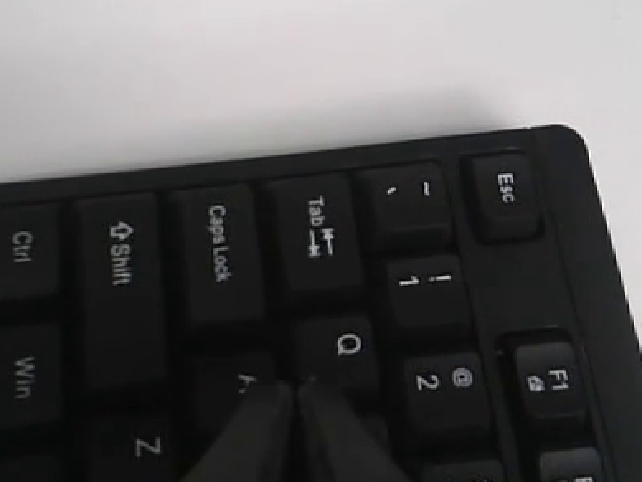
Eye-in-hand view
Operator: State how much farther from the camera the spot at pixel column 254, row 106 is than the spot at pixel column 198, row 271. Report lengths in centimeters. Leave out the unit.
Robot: 3.6
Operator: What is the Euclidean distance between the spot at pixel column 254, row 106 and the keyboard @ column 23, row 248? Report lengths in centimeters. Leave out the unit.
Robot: 6.3
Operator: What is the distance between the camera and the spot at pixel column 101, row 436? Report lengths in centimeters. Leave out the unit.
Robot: 13.8
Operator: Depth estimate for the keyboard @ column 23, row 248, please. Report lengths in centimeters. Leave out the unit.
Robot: 14.9
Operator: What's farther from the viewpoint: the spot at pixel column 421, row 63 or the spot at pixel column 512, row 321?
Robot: spot at pixel column 421, row 63
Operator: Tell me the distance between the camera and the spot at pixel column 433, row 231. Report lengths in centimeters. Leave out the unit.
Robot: 15.4
